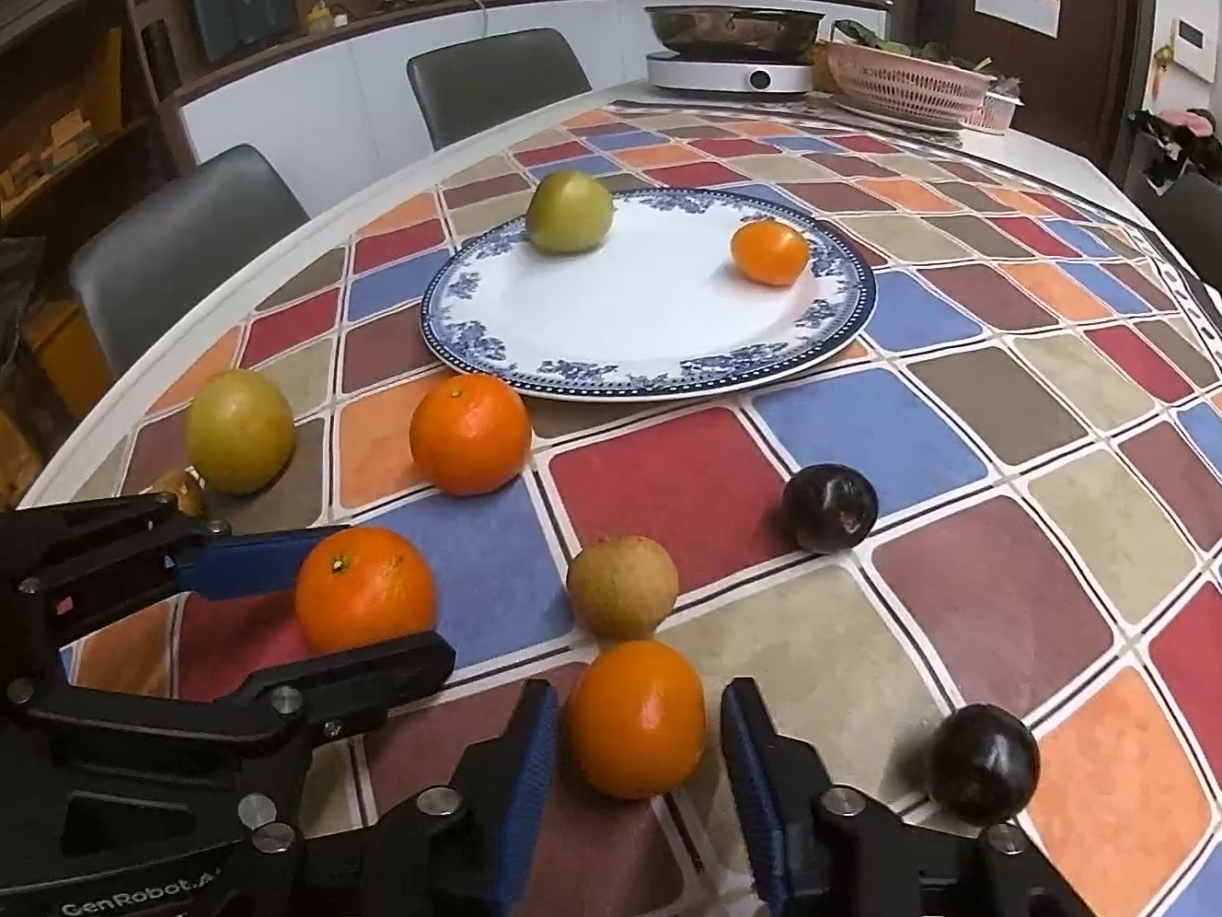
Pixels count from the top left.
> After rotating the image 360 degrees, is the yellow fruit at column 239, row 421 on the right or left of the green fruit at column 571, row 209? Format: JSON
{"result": "left"}
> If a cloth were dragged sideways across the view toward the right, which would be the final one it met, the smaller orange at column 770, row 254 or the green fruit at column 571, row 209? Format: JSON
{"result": "the smaller orange"}
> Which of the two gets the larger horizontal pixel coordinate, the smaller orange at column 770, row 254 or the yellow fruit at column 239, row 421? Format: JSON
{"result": "the smaller orange"}
